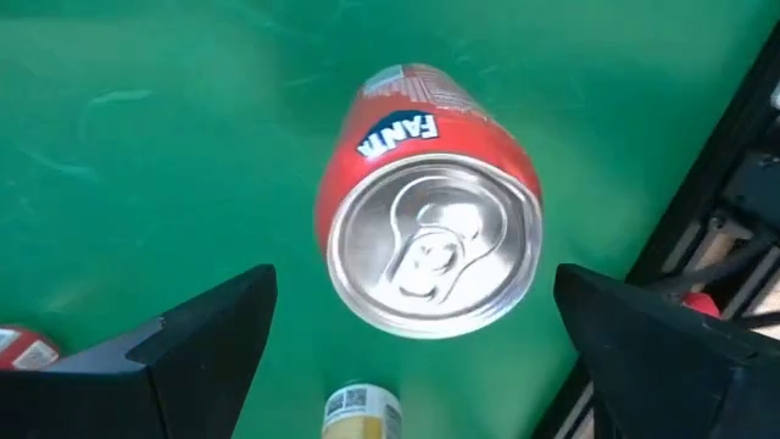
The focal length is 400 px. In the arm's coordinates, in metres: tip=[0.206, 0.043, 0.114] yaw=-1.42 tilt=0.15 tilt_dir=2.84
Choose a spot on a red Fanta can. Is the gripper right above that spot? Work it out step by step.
Red Fanta can: at (429, 249)
Going straight down, the gripper lands at: (426, 286)
Gap right in the image: about 0.000 m
Gap up in the image: about 0.012 m
Image right, in the arm's axes = (cos(yaw), sin(yaw)) = (cos(-1.42), sin(-1.42)) = (0.150, -0.989)
Image up, in the arm's axes = (-sin(yaw), cos(yaw)) = (0.989, 0.150)
Move = gap right * image right + gap up * image up = 0.000 * (0.150, -0.989) + 0.012 * (0.989, 0.150) = (0.012, 0.002) m
Target = tip + move = (0.206, 0.043) + (0.012, 0.002) = (0.218, 0.045) m
Distance to move = sqrt(0.012^2 + 0.002^2) = 0.012 m
Lined up (within 0.02 m)? 0.012 < 0.02, so yes
